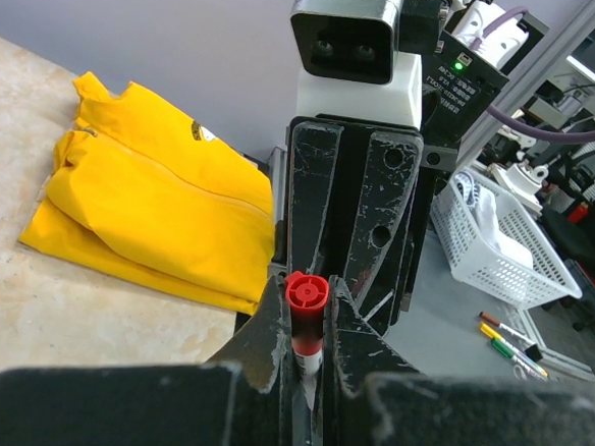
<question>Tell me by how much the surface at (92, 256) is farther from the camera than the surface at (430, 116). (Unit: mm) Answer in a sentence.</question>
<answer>The depth gap between the surface at (430, 116) and the farther surface at (92, 256) is 171 mm.</answer>
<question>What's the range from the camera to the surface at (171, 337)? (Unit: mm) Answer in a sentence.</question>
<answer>The camera sees the surface at (171, 337) at a depth of 428 mm.</answer>
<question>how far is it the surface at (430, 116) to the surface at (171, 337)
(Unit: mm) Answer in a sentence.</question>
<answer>The distance of the surface at (430, 116) from the surface at (171, 337) is about 316 mm.</answer>
